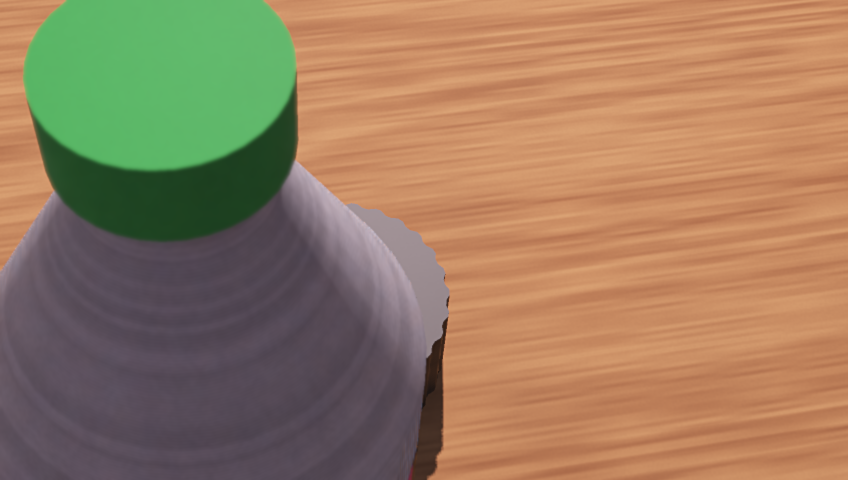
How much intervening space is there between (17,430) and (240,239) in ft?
0.149

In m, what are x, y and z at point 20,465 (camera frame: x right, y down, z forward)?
(-0.054, 0.030, 0.188)

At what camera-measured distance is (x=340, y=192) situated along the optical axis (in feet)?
1.306

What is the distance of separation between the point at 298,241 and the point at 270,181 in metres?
0.017

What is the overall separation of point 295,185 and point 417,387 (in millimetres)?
40

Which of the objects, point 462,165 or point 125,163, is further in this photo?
point 462,165

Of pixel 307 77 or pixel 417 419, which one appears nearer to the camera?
pixel 417 419

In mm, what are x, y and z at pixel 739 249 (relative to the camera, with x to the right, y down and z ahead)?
(89, 3, 394)

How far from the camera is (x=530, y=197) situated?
40.1cm

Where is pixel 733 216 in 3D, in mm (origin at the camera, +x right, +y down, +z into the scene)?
(88, -7, 401)

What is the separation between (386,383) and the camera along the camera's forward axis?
0.194 metres

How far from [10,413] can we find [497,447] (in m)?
0.185

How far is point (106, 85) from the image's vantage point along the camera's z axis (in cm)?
15.4

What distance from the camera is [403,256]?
35.5 cm

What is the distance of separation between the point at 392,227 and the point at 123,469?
185 millimetres

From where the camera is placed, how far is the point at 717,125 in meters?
0.421

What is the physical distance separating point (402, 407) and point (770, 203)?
0.233 meters

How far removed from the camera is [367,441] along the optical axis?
0.192 meters

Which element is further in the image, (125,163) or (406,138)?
(406,138)

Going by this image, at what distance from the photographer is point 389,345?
0.641 ft

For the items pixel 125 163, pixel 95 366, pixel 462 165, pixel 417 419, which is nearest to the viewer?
pixel 125 163

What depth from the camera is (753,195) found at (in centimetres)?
40.6

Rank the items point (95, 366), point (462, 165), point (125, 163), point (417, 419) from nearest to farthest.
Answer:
point (125, 163), point (95, 366), point (417, 419), point (462, 165)
